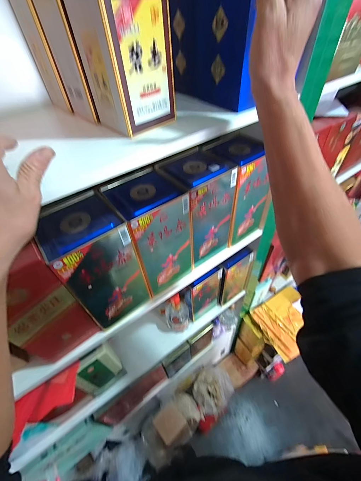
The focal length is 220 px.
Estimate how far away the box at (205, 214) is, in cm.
60.3
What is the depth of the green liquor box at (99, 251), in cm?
50.0
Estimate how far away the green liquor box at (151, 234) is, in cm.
55.2
